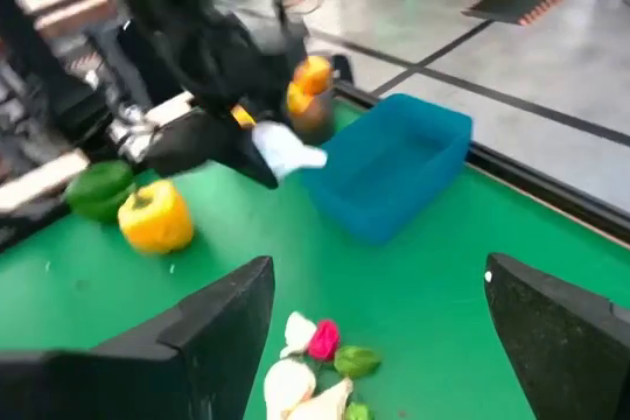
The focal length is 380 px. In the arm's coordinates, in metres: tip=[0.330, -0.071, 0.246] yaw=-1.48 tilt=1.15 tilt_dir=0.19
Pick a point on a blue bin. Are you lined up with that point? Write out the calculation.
Blue bin: pixel (396, 153)
Where the gripper would land if lowered straight down: below the image
Error right in the image ≈ 0.013 m
Error up in the image ≈ 0.353 m
Image right, in the arm's axes = (cos(yaw), sin(yaw)) = (cos(-1.48), sin(-1.48)) = (0.091, -0.996)
Image up, in the arm's axes = (-sin(yaw), cos(yaw)) = (0.996, 0.091)
Move = error right × image right + error up × image up = 0.013 × (0.091, -0.996) + 0.353 × (0.996, 0.091) = (0.353, 0.019) m
Target = tip + move = (0.330, -0.071) + (0.353, 0.019) = (0.683, -0.052) m
Distance to move = √(0.353² + 0.019²) = 0.354 m
Lined up (within 0.02 m)? 0.354 ≥ 0.02, so no
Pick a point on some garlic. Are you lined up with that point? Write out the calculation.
Garlic: pixel (300, 327)
Where the gripper would land if lowered straight down: below the image
Error right in the image ≈ -0.098 m
Error up in the image ≈ 0.102 m
Image right, in the arm's axes = (cos(yaw), sin(yaw)) = (cos(-1.48), sin(-1.48)) = (0.091, -0.996)
Image up, in the arm's axes = (-sin(yaw), cos(yaw)) = (0.996, 0.091)
Move = error right × image right + error up × image up = -0.098 × (0.091, -0.996) + 0.102 × (0.996, 0.091) = (0.093, 0.107) m
Target = tip + move = (0.330, -0.071) + (0.093, 0.107) = (0.423, 0.036) m
Distance to move = √(0.093² + 0.107²) = 0.142 m
Lined up (within 0.02 m)? 0.142 ≥ 0.02, so no
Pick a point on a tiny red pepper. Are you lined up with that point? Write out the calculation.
Tiny red pepper: pixel (326, 338)
Where the gripper would land if lowered straight down: below the image
Error right in the image ≈ -0.074 m
Error up in the image ≈ 0.090 m
Image right, in the arm's axes = (cos(yaw), sin(yaw)) = (cos(-1.48), sin(-1.48)) = (0.091, -0.996)
Image up, in the arm's axes = (-sin(yaw), cos(yaw)) = (0.996, 0.091)
Move = error right × image right + error up × image up = -0.074 × (0.091, -0.996) + 0.090 × (0.996, 0.091) = (0.083, 0.082) m
Target = tip + move = (0.330, -0.071) + (0.083, 0.082) = (0.413, 0.011) m
Distance to move = √(0.083² + 0.082²) = 0.117 m
Lined up (within 0.02 m)? 0.117 ≥ 0.02, so no
